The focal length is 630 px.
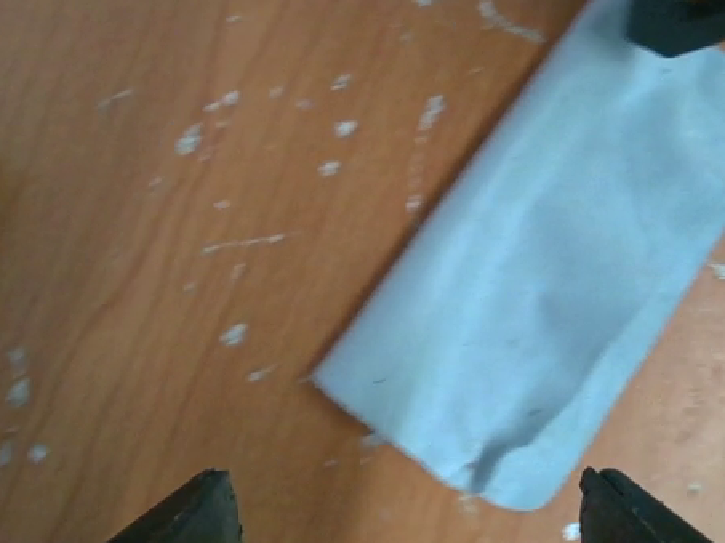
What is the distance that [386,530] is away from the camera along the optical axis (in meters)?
0.16

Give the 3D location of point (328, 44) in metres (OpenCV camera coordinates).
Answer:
(-0.009, -0.065, 0.180)

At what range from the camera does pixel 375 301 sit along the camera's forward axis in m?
0.16

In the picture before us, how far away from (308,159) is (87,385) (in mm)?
85

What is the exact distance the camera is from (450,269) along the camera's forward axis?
0.16 metres

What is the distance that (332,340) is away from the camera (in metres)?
0.17

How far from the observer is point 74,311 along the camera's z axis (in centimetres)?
17.3

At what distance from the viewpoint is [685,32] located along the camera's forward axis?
0.14m

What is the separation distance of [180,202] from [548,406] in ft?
0.37

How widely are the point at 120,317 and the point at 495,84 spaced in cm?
12.1

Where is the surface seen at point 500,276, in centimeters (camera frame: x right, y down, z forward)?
(3.7, 0.1, 16.5)

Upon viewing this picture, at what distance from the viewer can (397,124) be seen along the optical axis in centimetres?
17.5

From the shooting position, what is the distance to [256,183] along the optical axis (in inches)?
6.89

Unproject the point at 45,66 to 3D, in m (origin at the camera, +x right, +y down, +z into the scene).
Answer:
(-0.091, -0.059, 0.185)

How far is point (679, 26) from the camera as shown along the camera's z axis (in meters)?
0.14

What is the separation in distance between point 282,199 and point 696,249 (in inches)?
4.45

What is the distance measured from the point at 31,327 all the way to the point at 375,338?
3.70 inches

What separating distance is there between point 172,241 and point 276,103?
0.05 m
